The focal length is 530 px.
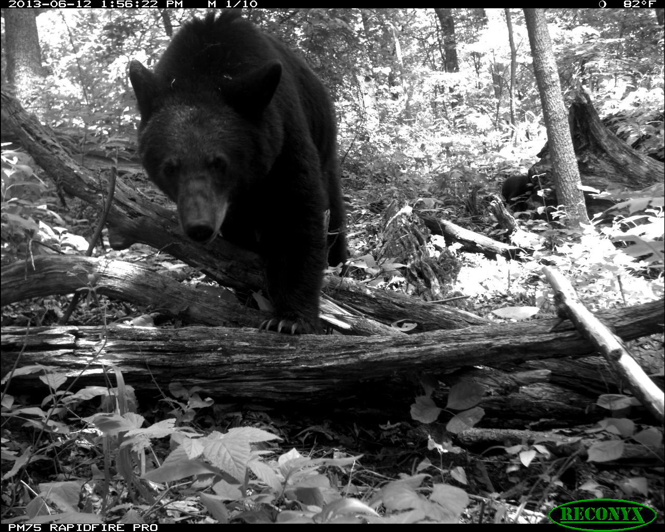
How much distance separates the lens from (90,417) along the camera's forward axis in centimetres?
264

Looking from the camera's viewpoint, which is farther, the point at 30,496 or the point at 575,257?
the point at 575,257

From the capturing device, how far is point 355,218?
743 centimetres

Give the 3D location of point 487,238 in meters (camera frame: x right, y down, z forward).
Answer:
(1.74, -0.31, 5.99)

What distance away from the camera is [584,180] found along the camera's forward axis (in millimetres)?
3783

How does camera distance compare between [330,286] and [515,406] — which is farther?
[330,286]

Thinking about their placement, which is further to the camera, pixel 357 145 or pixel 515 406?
pixel 357 145

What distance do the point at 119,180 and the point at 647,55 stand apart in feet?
13.2

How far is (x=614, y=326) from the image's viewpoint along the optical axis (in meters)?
2.34

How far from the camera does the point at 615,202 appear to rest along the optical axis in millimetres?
3740

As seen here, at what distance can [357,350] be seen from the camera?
9.80 ft

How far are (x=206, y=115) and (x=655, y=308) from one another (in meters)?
2.96

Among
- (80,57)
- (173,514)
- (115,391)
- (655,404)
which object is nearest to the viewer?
(655,404)

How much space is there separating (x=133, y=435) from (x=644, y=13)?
140 inches

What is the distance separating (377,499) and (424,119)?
34.9 ft

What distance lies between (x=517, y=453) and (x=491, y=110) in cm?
1073

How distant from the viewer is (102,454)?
9.25ft

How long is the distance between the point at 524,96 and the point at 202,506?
10.5m

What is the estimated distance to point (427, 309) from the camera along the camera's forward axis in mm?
4051

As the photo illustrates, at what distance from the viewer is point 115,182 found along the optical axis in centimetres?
411

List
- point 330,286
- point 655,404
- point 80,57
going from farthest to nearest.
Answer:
1. point 80,57
2. point 330,286
3. point 655,404

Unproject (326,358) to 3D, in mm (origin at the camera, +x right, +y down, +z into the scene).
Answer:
(-38, 537, 3078)

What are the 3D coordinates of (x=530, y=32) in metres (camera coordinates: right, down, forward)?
(1.53, -1.80, 4.09)
